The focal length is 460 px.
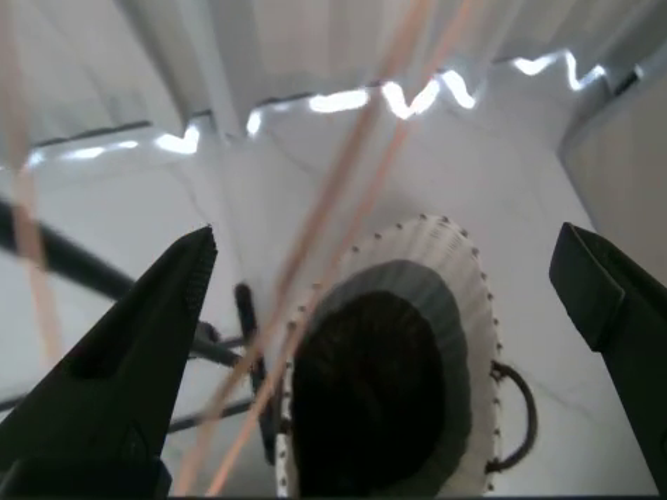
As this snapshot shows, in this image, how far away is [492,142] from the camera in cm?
124.8

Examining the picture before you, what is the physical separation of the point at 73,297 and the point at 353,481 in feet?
2.498

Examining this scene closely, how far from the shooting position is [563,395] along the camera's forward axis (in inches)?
41.54

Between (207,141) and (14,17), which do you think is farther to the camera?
(207,141)

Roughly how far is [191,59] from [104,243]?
19.20 inches

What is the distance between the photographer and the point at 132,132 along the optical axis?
1.192 metres

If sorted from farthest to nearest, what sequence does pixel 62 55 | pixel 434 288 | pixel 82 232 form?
pixel 82 232, pixel 62 55, pixel 434 288

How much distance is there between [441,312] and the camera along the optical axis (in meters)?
0.861

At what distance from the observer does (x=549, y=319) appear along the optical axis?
1108 millimetres

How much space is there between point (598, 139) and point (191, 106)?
104.3 cm

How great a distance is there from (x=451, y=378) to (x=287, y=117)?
80.0cm

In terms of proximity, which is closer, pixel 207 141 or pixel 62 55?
pixel 62 55

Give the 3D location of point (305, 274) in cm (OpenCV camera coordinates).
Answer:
(-7.0, 6.1, 112.7)

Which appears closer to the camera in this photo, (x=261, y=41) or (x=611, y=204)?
(x=261, y=41)

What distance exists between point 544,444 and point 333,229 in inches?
28.14

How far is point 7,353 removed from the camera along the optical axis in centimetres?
103.6

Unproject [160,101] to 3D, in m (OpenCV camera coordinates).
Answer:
(-0.409, -0.351, 1.084)

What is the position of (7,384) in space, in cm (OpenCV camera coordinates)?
(-72.3, 29.8, 101.7)

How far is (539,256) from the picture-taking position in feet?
3.787

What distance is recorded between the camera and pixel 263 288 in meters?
1.105

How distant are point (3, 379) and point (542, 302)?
127.5 centimetres

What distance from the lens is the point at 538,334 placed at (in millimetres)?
1095

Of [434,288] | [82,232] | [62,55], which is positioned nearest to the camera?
[434,288]
